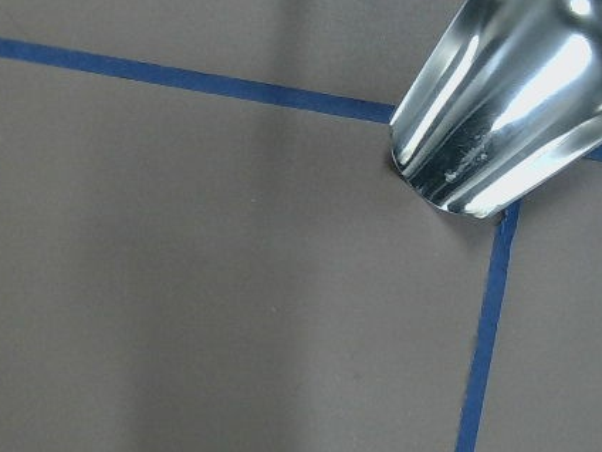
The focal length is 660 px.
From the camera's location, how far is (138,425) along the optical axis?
356 millimetres

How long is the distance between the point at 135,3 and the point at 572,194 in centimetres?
24.9

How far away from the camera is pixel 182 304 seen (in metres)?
0.353

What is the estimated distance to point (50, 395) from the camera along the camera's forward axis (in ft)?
1.183

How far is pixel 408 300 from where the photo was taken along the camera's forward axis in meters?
0.342

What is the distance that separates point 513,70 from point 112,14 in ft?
0.684

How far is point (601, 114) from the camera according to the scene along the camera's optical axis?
0.996ft

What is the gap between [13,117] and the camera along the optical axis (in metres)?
0.362

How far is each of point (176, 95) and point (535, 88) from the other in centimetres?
18.3

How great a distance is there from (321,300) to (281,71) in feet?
0.400

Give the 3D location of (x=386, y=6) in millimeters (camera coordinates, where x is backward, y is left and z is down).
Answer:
(-343, -45, -114)

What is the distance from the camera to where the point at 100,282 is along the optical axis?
357 mm

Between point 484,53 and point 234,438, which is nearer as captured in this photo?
point 484,53

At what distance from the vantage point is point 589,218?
1.092 feet

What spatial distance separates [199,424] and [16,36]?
0.228 metres

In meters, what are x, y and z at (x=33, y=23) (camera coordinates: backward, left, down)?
(-0.360, 0.141, -0.107)

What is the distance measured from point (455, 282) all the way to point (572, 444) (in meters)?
0.106

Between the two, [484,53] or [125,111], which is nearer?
[484,53]

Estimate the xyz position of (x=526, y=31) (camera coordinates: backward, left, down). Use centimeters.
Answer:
(-31.1, -10.8, -9.3)

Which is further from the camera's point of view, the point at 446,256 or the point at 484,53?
the point at 446,256

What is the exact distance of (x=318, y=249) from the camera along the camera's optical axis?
0.346 meters
